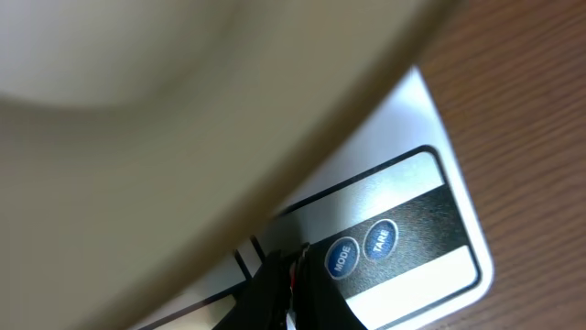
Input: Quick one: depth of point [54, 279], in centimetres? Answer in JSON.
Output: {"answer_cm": 10.4}
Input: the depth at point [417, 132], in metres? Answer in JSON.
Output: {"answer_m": 0.097}
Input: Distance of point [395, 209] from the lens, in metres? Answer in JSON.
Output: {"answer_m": 0.099}
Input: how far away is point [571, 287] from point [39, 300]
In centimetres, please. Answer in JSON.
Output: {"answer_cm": 20.2}
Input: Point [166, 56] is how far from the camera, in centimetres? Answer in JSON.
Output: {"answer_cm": 10.9}
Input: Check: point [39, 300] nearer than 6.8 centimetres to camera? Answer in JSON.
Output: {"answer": false}
